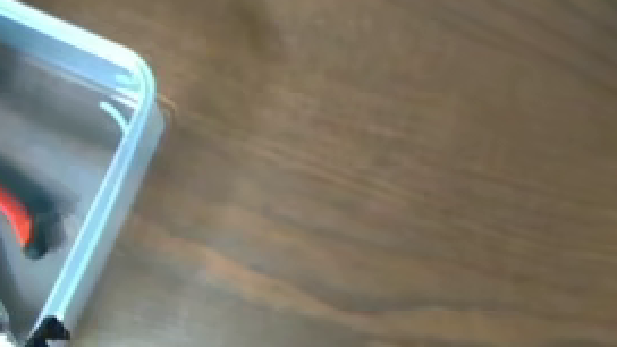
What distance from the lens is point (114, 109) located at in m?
0.43

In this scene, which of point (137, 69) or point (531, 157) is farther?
point (531, 157)

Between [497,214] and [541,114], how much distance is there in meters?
0.07

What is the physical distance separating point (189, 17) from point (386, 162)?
0.469 feet

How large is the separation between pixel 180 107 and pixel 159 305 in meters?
0.11

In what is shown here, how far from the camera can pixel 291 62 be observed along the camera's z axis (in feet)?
1.44

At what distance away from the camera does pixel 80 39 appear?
1.123ft

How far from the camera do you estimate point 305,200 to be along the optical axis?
0.43 metres

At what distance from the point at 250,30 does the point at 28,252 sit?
171 millimetres

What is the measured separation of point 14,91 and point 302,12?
0.17 metres

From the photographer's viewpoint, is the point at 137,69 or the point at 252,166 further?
the point at 252,166

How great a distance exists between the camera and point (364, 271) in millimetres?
425

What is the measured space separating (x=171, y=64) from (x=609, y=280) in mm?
287

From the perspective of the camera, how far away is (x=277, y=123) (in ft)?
1.42

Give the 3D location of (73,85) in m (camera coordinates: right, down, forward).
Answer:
(-0.130, -0.050, 0.434)

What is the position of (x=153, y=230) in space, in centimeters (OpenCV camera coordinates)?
(-8.4, 3.1, 42.8)

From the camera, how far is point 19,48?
16.99 inches

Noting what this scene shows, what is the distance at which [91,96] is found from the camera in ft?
1.42

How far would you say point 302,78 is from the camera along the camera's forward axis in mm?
436

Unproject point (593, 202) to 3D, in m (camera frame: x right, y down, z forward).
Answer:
(0.172, 0.018, 0.428)
